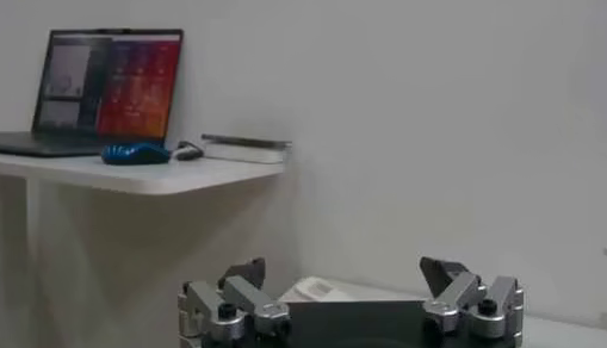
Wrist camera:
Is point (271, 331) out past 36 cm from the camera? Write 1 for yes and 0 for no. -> 0
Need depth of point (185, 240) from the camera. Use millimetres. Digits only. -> 834
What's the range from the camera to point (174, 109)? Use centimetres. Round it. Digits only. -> 83
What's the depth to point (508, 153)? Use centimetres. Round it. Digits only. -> 62
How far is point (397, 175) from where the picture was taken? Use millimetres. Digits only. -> 681
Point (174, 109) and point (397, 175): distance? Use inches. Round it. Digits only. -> 19
